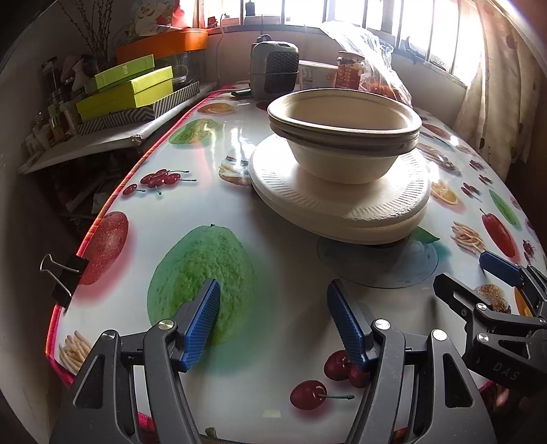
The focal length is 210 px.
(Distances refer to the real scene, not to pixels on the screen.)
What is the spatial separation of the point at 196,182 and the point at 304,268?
0.132 meters

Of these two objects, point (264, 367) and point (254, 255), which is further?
point (254, 255)

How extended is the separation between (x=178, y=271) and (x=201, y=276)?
1.8 centimetres

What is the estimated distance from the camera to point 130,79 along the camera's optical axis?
0.291m

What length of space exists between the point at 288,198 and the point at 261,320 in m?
0.085

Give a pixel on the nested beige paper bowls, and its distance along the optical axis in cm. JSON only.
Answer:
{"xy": [344, 137], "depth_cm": 11.4}

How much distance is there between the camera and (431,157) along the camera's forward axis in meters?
0.268

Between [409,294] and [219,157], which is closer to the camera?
[409,294]

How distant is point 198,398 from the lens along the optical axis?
8.0 centimetres

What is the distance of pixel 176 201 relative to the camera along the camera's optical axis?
6.88 inches

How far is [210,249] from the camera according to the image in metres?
0.144

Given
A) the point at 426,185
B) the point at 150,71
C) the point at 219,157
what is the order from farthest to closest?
the point at 150,71 > the point at 219,157 > the point at 426,185

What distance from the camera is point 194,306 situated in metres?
0.089

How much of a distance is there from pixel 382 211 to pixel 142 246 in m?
0.182

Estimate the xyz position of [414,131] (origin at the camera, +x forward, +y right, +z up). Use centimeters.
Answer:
(10.8, 9.8, 6.7)

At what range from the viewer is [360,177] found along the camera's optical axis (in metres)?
0.150

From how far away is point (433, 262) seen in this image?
0.136 metres

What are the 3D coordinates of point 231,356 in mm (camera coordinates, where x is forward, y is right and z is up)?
(98, -22, -70)
